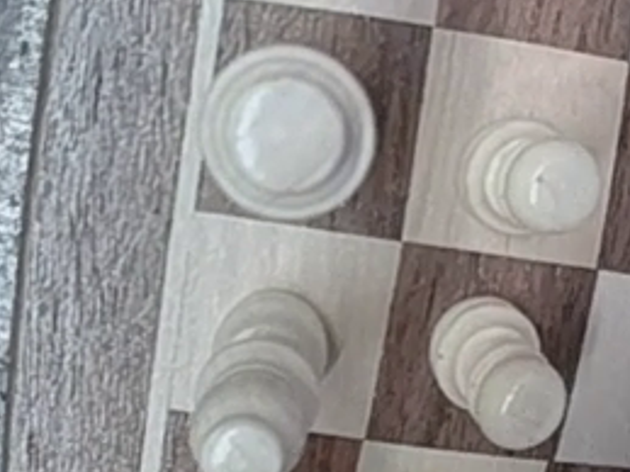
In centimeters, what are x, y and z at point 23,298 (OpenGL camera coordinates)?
(-4.4, -1.0, -12.0)

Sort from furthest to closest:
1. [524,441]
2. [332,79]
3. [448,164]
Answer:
[448,164] → [524,441] → [332,79]

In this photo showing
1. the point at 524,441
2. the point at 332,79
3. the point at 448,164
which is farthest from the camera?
the point at 448,164

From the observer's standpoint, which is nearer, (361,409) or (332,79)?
(332,79)

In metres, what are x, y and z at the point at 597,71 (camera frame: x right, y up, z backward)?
(0.041, 0.023, -0.115)

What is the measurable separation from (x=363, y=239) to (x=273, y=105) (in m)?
0.05

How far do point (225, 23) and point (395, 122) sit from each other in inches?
1.09

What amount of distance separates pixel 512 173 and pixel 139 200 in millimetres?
54

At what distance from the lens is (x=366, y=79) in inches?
4.53

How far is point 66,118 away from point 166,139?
1.5cm

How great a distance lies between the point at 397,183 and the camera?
117mm

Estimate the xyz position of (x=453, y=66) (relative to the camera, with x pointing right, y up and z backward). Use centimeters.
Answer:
(2.0, 2.4, -11.5)

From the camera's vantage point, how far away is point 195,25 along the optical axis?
0.373 feet

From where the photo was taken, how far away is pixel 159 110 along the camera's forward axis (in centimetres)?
11.6

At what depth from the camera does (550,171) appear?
0.294 ft

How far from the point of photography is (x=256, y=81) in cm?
6.9

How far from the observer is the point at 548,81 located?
0.377 feet

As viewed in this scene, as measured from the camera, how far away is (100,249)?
0.390ft

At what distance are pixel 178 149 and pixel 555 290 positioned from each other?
0.06 m

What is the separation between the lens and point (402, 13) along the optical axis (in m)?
0.11

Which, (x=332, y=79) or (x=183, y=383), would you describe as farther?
(x=183, y=383)

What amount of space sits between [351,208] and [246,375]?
0.121 ft

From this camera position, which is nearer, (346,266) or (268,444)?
(268,444)
